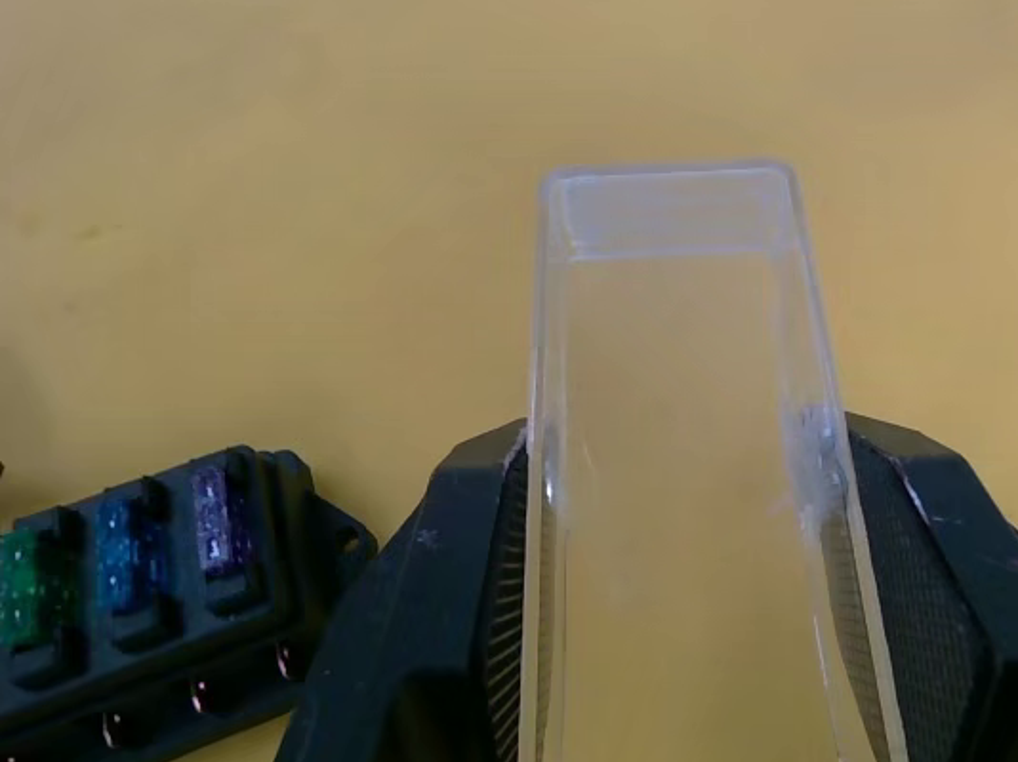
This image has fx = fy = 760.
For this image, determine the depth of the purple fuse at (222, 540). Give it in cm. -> Around 12.9 cm
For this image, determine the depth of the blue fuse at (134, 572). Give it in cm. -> Around 12.6 cm
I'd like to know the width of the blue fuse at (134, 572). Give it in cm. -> Around 1.1 cm
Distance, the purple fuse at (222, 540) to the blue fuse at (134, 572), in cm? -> Around 1.5 cm
